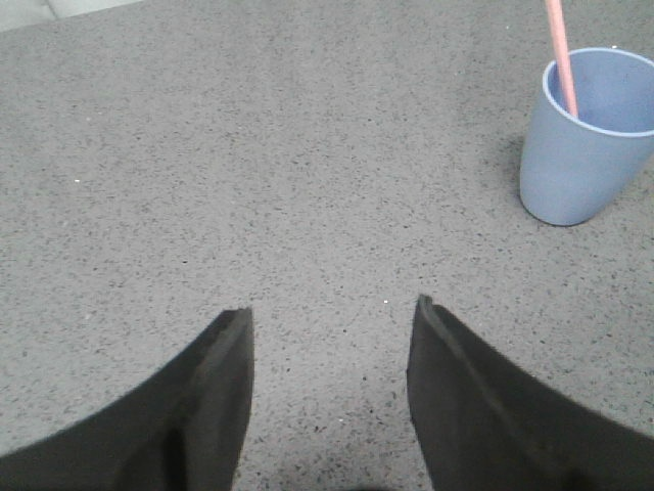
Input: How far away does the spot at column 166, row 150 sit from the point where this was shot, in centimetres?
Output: about 43.6 centimetres
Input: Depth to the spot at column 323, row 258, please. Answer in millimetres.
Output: about 364 millimetres
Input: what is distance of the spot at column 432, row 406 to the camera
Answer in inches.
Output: about 4.1 inches
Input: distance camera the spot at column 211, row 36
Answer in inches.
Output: about 20.9 inches
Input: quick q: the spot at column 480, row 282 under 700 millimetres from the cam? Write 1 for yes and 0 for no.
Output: 1
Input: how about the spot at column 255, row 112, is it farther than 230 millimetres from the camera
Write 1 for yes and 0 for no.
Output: 1
